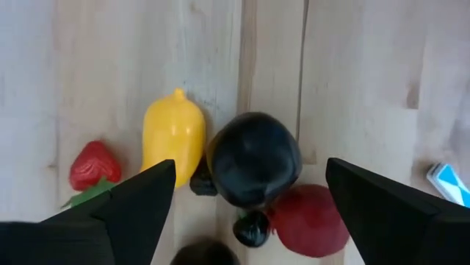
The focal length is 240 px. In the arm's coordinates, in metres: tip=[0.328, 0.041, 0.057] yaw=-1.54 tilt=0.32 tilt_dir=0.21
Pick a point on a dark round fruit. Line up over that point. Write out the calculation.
Dark round fruit: pixel (252, 168)
Where the gripper would land: (255, 165)
Gap right in the image ≈ -0.001 m
Gap up in the image ≈ -0.002 m
Image right, in the arm's axes = (cos(yaw), sin(yaw)) = (cos(-1.54), sin(-1.54)) = (0.031, -1.000)
Image up, in the arm's axes = (-sin(yaw), cos(yaw)) = (1.000, 0.031)
Move = gap right · image right + gap up · image up = -0.001 · (0.031, -1.000) + (-0.002) · (1.000, 0.031) = (-0.002, 0.001) m
New position = tip + move = (0.328, 0.041) + (-0.002, 0.001) = (0.326, 0.042) m
Distance to move = √((-0.002)² + 0.001²) = 0.002 m
Already lined up (within 0.02 m)? 0.002 < 0.02, so yes
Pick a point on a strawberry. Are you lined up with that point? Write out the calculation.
Strawberry: pixel (92, 163)
Where the gripper would land: (255, 165)
Gap right in the image ≈ -0.107 m
Gap up in the image ≈ -0.006 m
Image right, in the arm's axes = (cos(yaw), sin(yaw)) = (cos(-1.54), sin(-1.54)) = (0.031, -1.000)
Image up, in the arm's axes = (-sin(yaw), cos(yaw)) = (1.000, 0.031)
Move = gap right · image right + gap up · image up = -0.107 · (0.031, -1.000) + (-0.006) · (1.000, 0.031) = (-0.009, 0.107) m
New position = tip + move = (0.328, 0.041) + (-0.009, 0.107) = (0.319, 0.148) m
Distance to move = √((-0.009)² + 0.107²) = 0.107 m
Lined up (within 0.02 m)? 0.107 ≥ 0.02, so no
